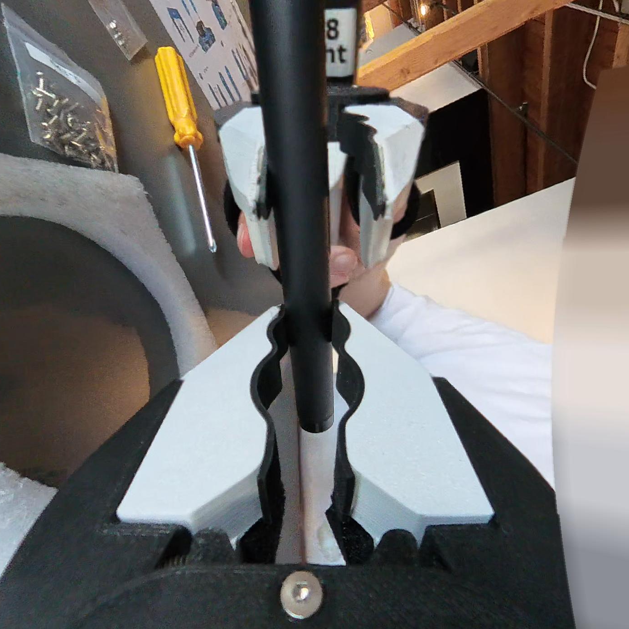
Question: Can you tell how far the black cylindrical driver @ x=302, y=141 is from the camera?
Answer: ~3.9 in

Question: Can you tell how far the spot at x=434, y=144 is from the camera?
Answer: ~203.7 in

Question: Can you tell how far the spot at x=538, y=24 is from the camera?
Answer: ~157.7 in

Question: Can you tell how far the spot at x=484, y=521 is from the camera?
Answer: ~2.4 in

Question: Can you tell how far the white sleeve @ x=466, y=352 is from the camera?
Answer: ~14.9 in

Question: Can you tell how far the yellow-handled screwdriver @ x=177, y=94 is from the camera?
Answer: ~9.5 in

